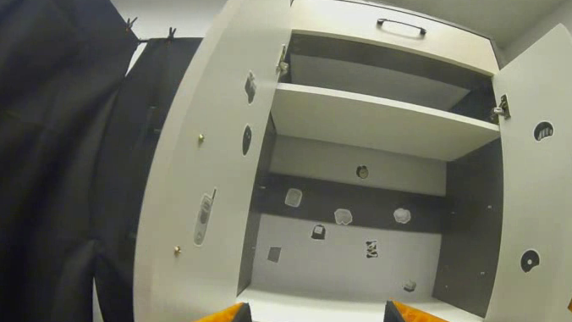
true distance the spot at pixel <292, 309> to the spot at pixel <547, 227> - 0.484 m
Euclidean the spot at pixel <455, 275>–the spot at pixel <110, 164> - 1.085 m
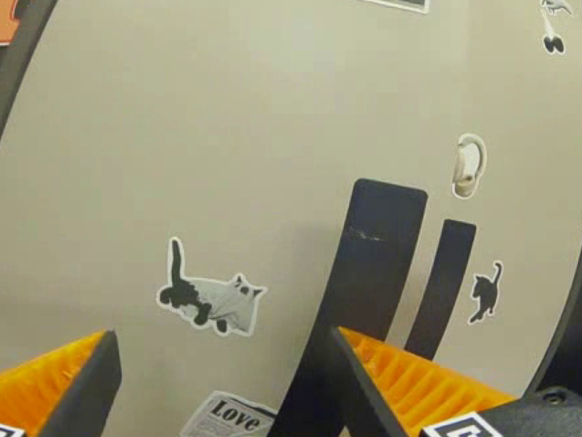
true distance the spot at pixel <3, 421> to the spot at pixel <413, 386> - 0.112 m
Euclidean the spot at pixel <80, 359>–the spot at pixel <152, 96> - 0.133 m
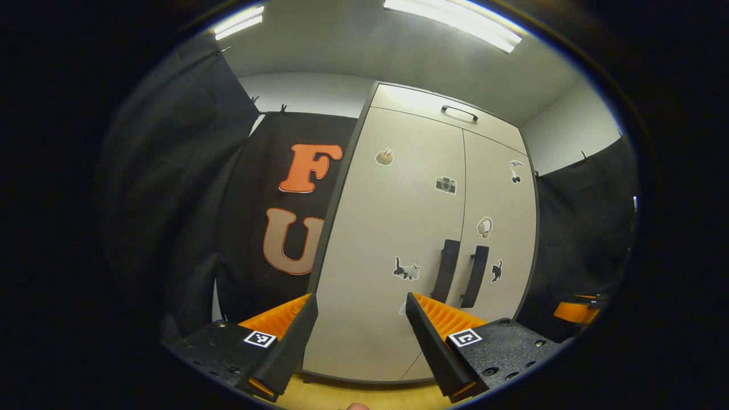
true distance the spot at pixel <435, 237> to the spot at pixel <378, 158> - 0.224 m
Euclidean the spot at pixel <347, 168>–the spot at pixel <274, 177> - 0.591 m
